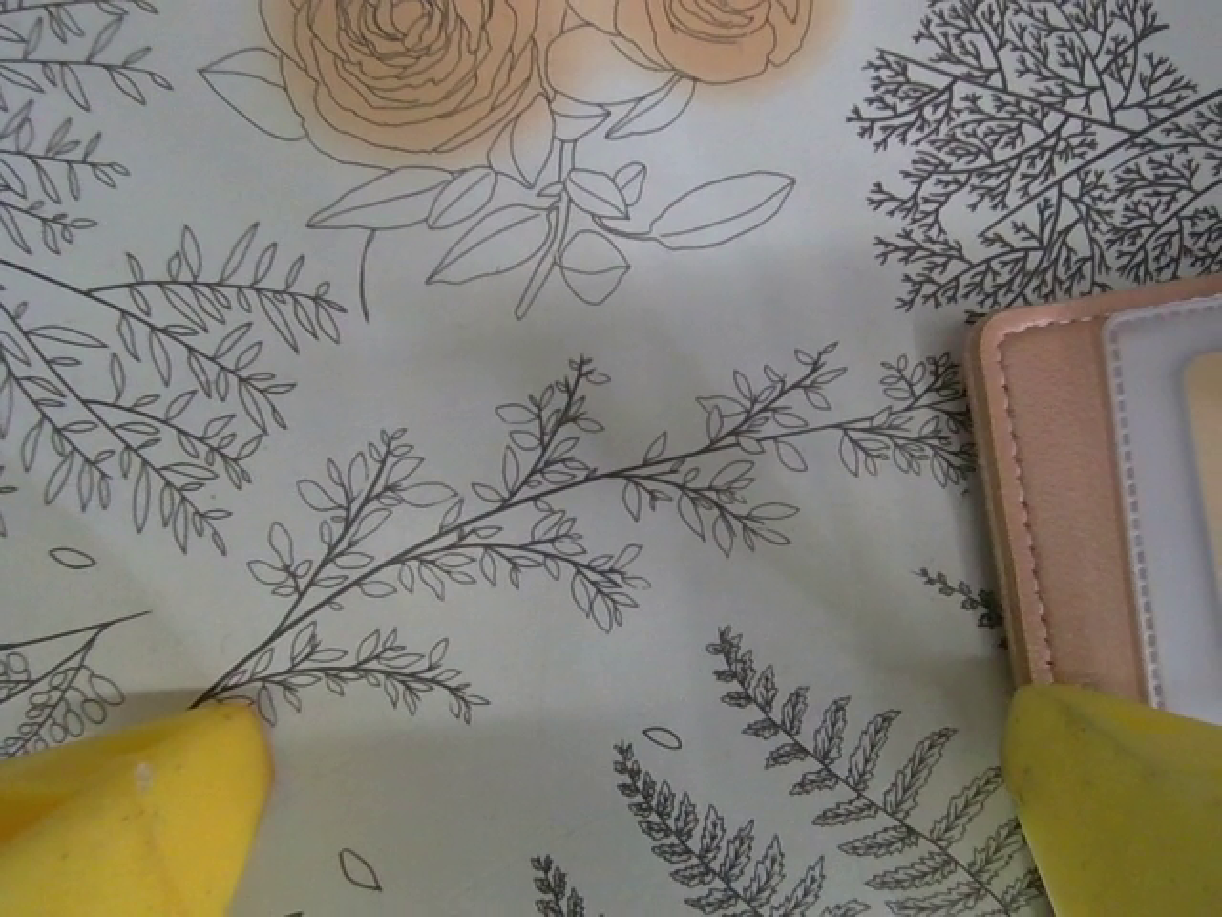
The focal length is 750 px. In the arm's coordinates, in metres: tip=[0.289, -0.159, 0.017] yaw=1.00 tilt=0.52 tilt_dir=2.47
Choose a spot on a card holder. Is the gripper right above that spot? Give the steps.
Card holder: at (1045, 363)
Where the gripper would land: (630, 724)
Gap right in the image ≈ 0.054 m
Gap up in the image ≈ 0.045 m
Image right, in the arm's axes = (cos(yaw), sin(yaw)) = (cos(1.00), sin(1.00)) = (0.540, 0.841)
Image up, in the arm's axes = (-sin(yaw), cos(yaw)) = (-0.841, 0.540)
Move = gap right × image right + gap up × image up = 0.054 × (0.540, 0.841) + 0.045 × (-0.841, 0.540) = (-0.009, 0.070) m
Goal = tip + move = (0.289, -0.159) + (-0.009, 0.070) = (0.280, -0.089) m
Distance to move = √((-0.009)² + 0.070²) = 0.071 m
Lined up (within 0.02 m)? 0.071 ≥ 0.02, so no
